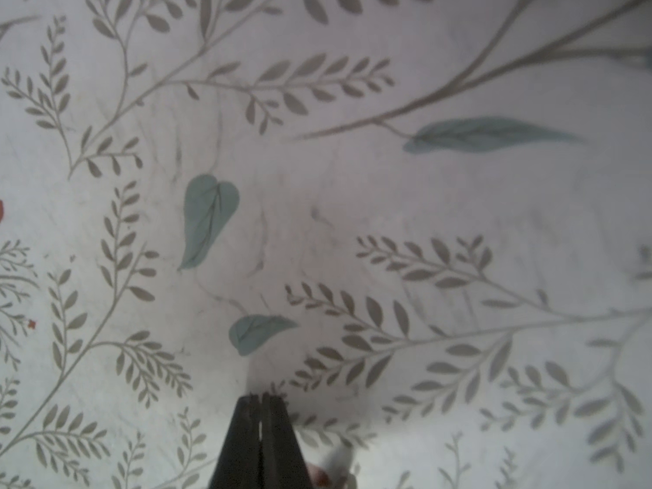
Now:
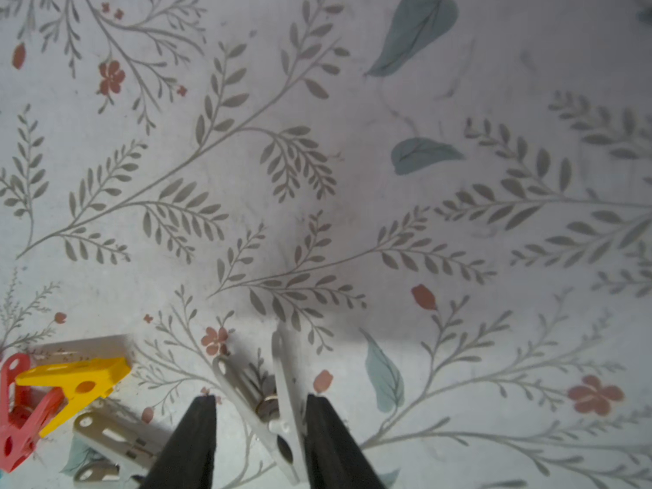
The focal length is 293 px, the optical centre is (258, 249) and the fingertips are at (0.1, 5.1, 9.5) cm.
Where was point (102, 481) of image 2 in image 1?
out of view
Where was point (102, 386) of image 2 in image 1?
out of view
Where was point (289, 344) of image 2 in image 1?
out of view
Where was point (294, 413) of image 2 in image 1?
out of view
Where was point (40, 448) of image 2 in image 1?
out of view
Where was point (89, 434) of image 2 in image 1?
out of view
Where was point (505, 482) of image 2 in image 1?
out of view
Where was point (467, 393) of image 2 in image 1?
out of view
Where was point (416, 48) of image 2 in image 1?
[214, 233]
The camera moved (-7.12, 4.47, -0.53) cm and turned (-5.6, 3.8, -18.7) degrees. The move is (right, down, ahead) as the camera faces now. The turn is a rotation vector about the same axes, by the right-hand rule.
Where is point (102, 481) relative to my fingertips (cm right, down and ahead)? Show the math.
Match in image 1: out of view, so can't triangulate
Depth ≈ 13.7 cm
Right of the camera ≈ -7.4 cm
Down from the camera ≈ 10.2 cm
From the fingertips = (right, down, depth) − fingertips = (-7.4, 10.2, 13.7) − (0.1, 5.1, 9.5) = (-7.5, 5.1, 4.2) cm
Between the fingers? no
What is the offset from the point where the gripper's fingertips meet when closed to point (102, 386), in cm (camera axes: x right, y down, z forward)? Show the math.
Match in image 1: out of view, so can't triangulate
Depth ≈ 12.8 cm
Right of the camera ≈ -6.9 cm
Down from the camera ≈ 5.6 cm
From the fingertips = (right, down, depth) − fingertips = (-6.9, 5.6, 12.8) − (0.1, 5.1, 9.5) = (-7.0, 0.5, 3.3) cm
Between the fingers? no
